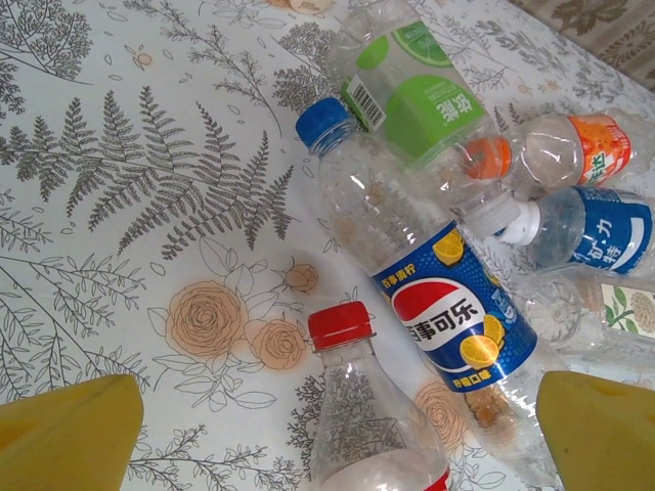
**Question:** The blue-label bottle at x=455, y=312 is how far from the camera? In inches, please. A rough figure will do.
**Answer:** Close to 8 in.

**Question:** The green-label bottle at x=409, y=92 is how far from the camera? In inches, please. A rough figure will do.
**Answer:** Close to 9 in.

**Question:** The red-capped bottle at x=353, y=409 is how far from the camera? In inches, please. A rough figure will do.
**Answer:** Close to 7 in.

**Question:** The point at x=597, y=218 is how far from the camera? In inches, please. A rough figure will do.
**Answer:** Close to 10 in.

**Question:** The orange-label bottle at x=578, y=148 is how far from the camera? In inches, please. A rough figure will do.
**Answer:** Close to 11 in.

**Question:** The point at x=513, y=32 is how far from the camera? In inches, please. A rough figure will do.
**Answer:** Close to 15 in.

